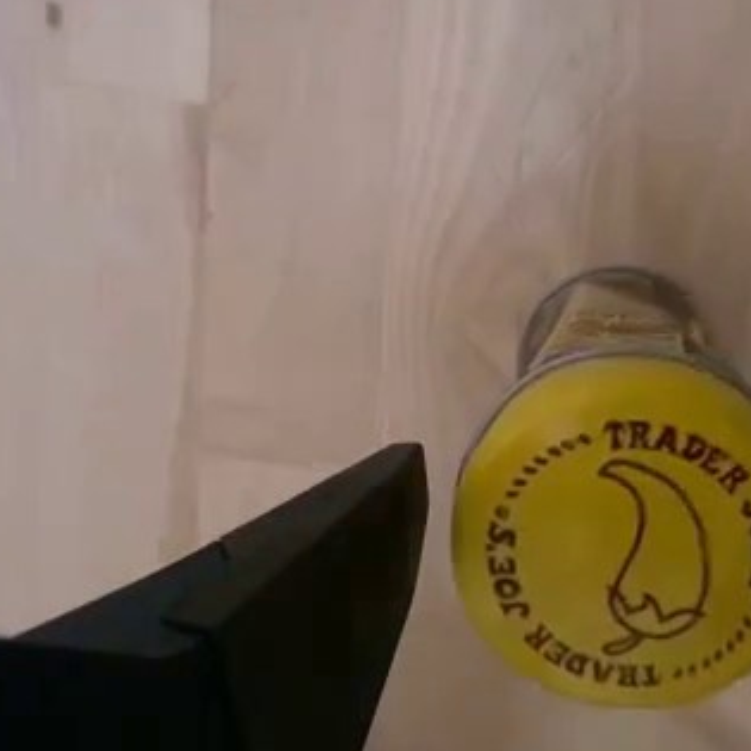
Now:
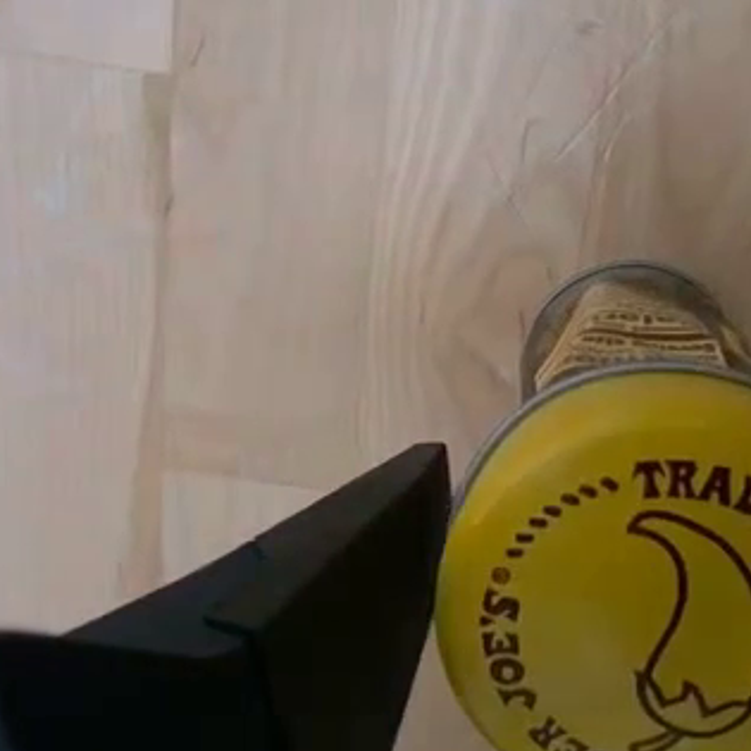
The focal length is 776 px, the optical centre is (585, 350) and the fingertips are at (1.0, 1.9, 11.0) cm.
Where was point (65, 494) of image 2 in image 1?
[110, 477]
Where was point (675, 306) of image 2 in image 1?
[650, 304]
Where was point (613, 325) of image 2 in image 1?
[594, 320]
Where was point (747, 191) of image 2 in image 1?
[717, 206]
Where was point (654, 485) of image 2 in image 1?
[618, 440]
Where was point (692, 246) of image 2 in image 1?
[669, 253]
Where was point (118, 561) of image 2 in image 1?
[158, 536]
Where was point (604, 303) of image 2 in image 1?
[587, 302]
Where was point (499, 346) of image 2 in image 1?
[499, 342]
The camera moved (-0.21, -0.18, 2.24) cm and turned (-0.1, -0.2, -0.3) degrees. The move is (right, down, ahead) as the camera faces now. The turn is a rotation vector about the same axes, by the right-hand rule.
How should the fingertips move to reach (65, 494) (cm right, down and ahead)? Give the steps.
In image 1: (110, 477)
Lens distortion: small
Without the rotation = (110, 477) rotated by (0.1, 0.2, 0.3) degrees = (113, 473)
Disparity in x = 113 - 65 = 48 px
Pixels from centre = 113 - 585 = -472 px
Depth = (focal length × move right - pixels from centre × move ahead) / disparity = (776 × (-0.21) - (-472) × 2.24) / 48 = (-162.96 - (-1057.28)) / 48 = 894.32 / 48 = 18.6 cm
Right of the camera ≈ -12.6 cm
Down from the camera ≈ 3.5 cm
Offset = (right, down, depth) - fingertips = (-12.6, 3.5, 18.6) - (1.0, 1.9, 11.0) = (-13.6, 1.6, 7.6) cm
Is that point where the fingertips would close? no
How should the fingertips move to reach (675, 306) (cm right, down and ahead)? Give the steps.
In image 1: (650, 304)
Lens distortion: small
Without the rotation = (650, 304) rotated by (0.1, 0.2, 0.3) degrees = (653, 303)
Disparity in x = 653 - 675 = -22 px
Pixels from centre = 653 - 585 = 68 px
Depth = (focal length × move right - pixels from centre × move ahead) / disparity = (776 × (-0.21) - 68 × 2.24) / (-22) = (-162.96 - 152.32) / (-22) = -315.28 / (-22) = 14.3 cm
Right of the camera = (x - centre x) × depth / focal length = (675 - 585) × 14.3 / 776 = 1.7 cm
Down from the camera = (y - centre y) × depth / focal length = (306 - 350) × 14.3 / 776 = -0.8 cm
Offset = (right, down, depth) - fingertips = (1.7, -0.8, 14.3) - (1.0, 1.9, 11.0) = (0.7, -2.7, 3.3) cm
Is that point where the fingertips would close? no
